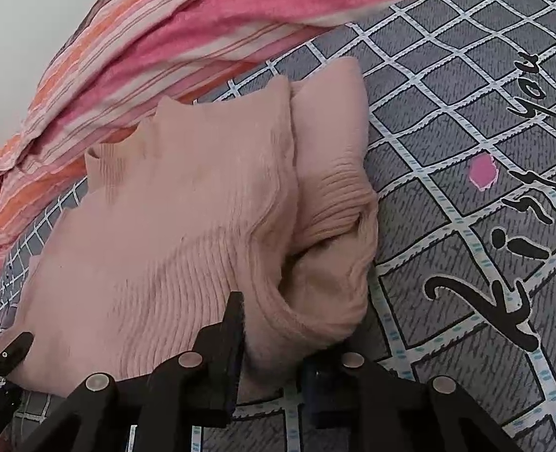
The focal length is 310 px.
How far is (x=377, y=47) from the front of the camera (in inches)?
8.20

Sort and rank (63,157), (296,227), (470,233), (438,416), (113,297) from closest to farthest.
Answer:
1. (438,416)
2. (470,233)
3. (296,227)
4. (113,297)
5. (63,157)

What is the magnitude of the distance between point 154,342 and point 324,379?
0.326 feet

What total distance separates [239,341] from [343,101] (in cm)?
15.0

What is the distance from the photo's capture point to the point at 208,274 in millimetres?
144

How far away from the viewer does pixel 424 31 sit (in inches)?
7.36

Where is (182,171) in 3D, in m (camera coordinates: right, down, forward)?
(-0.076, -0.044, 0.235)

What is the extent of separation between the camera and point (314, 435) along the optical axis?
0.272ft

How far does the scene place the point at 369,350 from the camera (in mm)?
94

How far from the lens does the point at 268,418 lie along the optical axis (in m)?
0.094

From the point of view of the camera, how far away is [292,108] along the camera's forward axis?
0.202 m

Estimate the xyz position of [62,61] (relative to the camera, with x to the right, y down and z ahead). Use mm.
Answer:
(-338, -259, 337)

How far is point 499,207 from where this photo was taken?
10.1 cm

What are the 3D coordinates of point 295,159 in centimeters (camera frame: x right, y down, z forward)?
(0.9, -3.5, 16.0)

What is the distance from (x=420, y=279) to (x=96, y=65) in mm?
407

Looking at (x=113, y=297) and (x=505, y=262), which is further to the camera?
(x=113, y=297)

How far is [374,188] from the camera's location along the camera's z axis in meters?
0.145

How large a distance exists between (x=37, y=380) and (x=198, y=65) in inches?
13.70

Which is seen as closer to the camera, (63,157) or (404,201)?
(404,201)

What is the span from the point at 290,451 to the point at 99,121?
0.421 meters

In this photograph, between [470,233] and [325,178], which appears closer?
[470,233]

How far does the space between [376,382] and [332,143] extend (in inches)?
4.72

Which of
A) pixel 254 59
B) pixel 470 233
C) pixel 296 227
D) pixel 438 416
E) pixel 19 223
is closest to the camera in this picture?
pixel 438 416
